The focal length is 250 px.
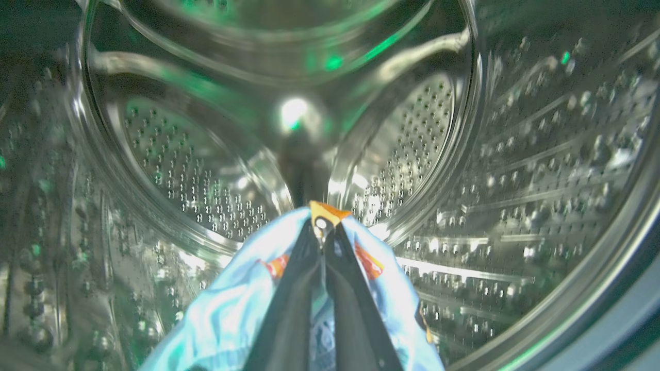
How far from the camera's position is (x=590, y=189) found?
0.21 metres

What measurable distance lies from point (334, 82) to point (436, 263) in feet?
0.92

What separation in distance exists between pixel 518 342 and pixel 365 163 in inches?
10.37

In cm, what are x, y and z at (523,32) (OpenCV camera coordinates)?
(19.9, -14.8, 24.9)

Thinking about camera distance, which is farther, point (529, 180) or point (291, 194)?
point (291, 194)

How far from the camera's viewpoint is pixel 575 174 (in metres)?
0.22

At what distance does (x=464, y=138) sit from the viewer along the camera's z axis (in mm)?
366

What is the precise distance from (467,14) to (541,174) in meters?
0.20

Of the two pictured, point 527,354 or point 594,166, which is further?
point 594,166

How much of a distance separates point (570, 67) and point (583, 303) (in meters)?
0.20

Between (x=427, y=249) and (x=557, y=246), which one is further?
(x=427, y=249)

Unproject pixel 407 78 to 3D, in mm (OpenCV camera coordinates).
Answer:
(103, -130, 330)

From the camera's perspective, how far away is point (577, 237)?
22.1 cm

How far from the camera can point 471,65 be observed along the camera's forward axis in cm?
32.5

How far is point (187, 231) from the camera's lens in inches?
15.76

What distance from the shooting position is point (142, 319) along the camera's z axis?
0.27 metres

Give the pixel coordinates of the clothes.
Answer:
[227, 314]

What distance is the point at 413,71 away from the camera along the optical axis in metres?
0.33
